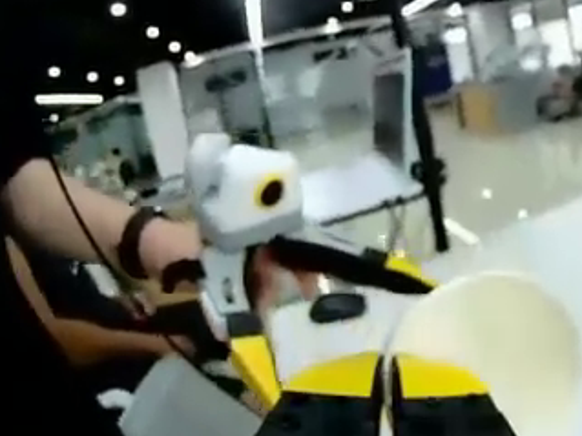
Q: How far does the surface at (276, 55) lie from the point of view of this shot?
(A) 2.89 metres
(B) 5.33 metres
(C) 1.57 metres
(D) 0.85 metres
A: (B) 5.33 metres
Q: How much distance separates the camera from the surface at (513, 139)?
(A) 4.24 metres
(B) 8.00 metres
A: (A) 4.24 metres
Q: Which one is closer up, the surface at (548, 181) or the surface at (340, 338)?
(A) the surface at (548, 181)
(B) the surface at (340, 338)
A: (B) the surface at (340, 338)
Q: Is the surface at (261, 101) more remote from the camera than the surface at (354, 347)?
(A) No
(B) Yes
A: (B) Yes
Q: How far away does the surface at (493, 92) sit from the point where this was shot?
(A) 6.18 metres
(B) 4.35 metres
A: (B) 4.35 metres
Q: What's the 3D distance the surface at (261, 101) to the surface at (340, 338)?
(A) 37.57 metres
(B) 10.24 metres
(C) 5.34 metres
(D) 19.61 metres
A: (C) 5.34 metres
